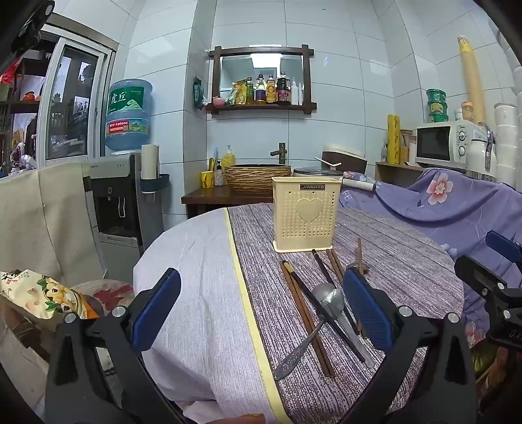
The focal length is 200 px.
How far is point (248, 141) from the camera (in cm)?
136.8
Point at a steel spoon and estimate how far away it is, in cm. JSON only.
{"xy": [326, 296], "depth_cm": 26.8}
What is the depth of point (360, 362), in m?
0.15
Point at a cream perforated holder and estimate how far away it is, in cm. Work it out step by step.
Location: (304, 215)
Endpoints: (273, 215), (336, 213)
Apparent size = sqrt((336 - 273)^2 + (215 - 213)^2) = 63 px
True size ≈ 13.5 cm
Depth = focal length * true size / apparent size = 200 * 13.5 / 63 = 42.9 cm
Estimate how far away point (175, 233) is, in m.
0.52
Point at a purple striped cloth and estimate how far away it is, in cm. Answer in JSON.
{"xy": [391, 260], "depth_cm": 35.9}
